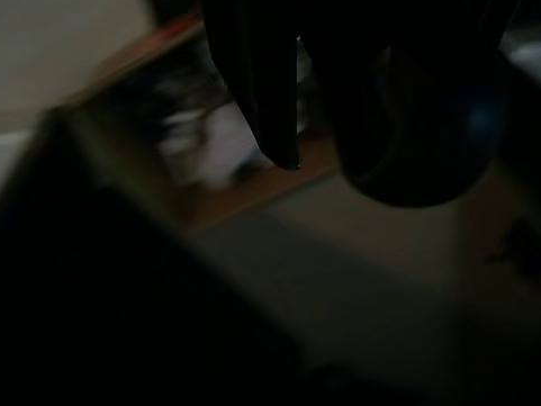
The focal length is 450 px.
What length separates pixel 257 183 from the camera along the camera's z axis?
786 millimetres

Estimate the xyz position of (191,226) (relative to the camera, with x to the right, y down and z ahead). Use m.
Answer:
(-0.133, 0.041, 0.780)

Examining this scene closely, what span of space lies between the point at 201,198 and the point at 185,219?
6.7 cm

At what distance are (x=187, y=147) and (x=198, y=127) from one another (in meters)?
0.045

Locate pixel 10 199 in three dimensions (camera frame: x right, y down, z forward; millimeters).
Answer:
(-334, -4, 596)

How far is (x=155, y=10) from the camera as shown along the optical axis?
71.4 cm

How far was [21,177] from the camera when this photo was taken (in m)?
0.634

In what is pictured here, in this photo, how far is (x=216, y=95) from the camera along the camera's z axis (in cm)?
72.8

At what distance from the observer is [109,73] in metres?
0.627

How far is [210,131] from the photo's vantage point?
73.6 centimetres

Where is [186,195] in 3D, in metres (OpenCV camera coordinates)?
(-0.147, -0.013, 0.803)

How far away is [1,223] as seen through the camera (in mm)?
559

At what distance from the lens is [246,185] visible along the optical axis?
31.25 inches

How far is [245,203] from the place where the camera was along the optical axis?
76.8 cm
